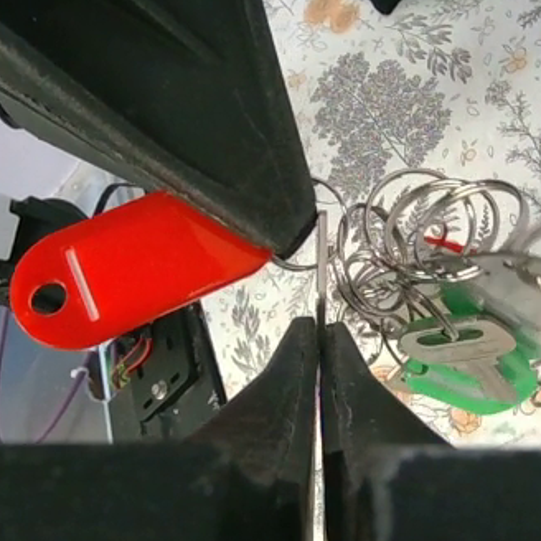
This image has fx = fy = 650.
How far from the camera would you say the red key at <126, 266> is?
4.4in from the camera.

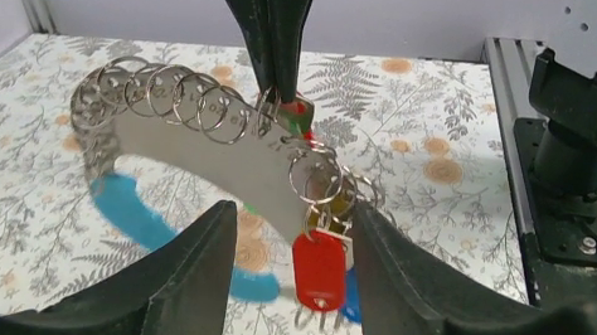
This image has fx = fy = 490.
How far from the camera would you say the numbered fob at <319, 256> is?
7.9in from the camera.

